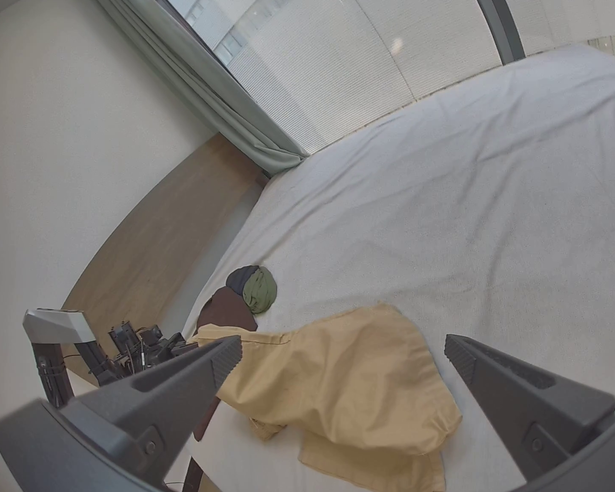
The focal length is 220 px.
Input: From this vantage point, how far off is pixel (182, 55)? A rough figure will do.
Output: 92 cm
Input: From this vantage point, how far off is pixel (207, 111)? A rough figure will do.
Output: 113 cm
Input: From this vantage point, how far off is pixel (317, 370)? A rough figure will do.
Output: 29 cm
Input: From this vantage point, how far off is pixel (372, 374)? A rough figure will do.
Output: 25 cm
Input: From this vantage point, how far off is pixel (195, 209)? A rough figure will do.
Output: 112 cm
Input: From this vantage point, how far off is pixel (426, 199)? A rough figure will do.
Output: 43 cm
